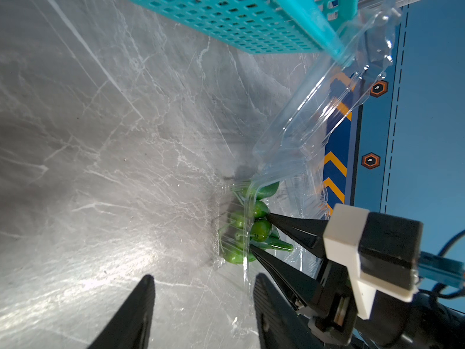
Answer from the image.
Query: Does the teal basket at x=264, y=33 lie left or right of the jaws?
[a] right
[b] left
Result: [a]
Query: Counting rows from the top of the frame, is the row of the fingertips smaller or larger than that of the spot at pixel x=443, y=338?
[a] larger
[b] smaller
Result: [b]
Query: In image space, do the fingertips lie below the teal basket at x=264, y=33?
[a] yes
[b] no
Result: [a]
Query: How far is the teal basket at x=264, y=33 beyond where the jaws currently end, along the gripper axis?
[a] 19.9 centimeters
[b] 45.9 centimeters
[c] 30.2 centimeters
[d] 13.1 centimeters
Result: [d]
